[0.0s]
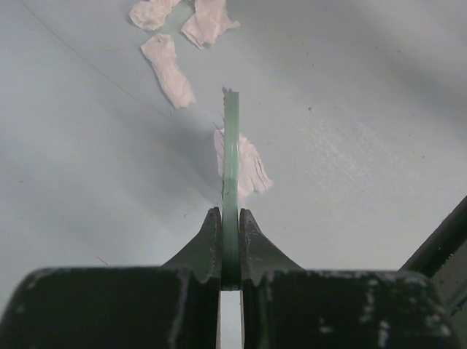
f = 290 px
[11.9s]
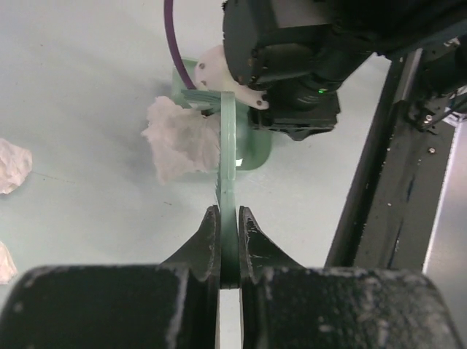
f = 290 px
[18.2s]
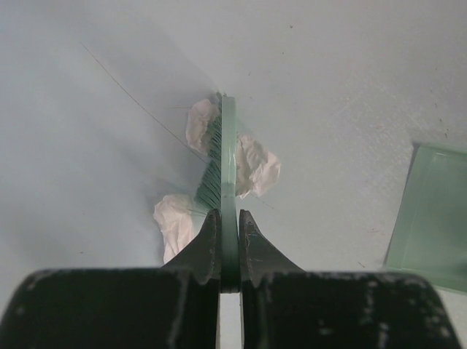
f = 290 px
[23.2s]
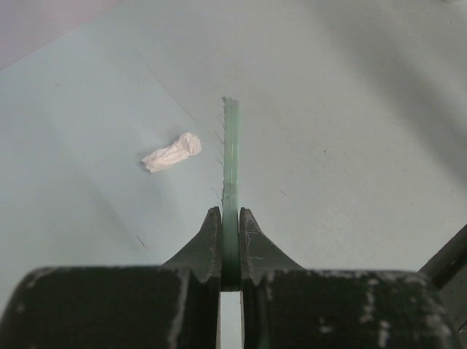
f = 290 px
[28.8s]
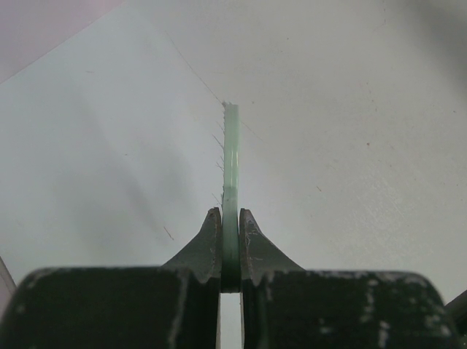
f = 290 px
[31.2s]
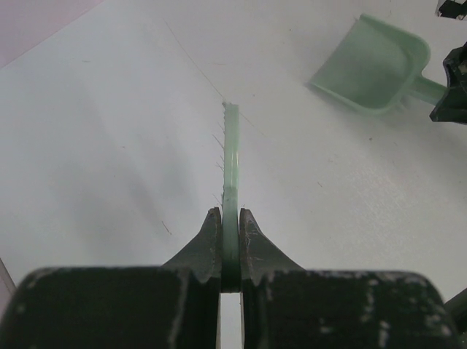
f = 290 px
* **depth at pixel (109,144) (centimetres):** 45.4
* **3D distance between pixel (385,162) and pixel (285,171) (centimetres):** 15.0
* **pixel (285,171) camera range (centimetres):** 43.2
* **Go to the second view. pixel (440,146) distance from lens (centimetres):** 49.2
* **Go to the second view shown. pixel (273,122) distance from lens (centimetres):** 28.6
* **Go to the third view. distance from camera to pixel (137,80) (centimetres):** 28.9
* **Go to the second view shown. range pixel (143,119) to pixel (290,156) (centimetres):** 21.3
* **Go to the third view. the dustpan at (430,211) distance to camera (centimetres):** 29.0
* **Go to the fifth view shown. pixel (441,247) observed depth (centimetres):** 41.0
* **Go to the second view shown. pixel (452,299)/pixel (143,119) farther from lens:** pixel (452,299)
